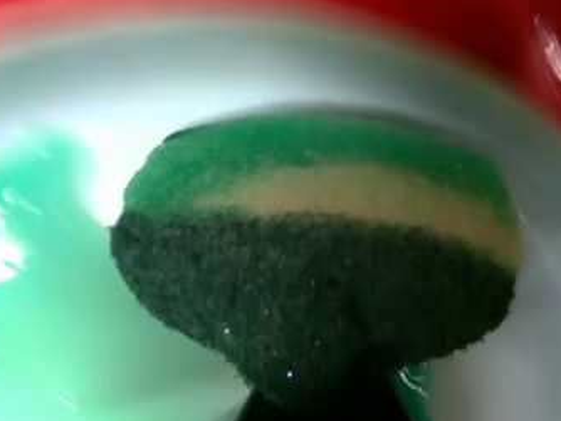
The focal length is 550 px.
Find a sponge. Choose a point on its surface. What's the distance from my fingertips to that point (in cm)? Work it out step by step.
Where the fingertips would meet: at (324, 375), depth ~ 9.5 cm
Sponge: at (319, 274), depth ~ 7.8 cm
Ahead = object depth - fingertip depth = 7.8 - 9.5 = -1.7 cm
Right of the fingertips ~ -0.1 cm
Down from the fingertips ~ -2.1 cm
Distance = sqrt(ahead**2 + right**2 + down**2) = sqrt((-1.7)**2 + (-0.1)**2 + (-2.1)**2) = 2.7 cm
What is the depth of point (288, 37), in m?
0.09
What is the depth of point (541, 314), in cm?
11.2
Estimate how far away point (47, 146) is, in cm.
8.3
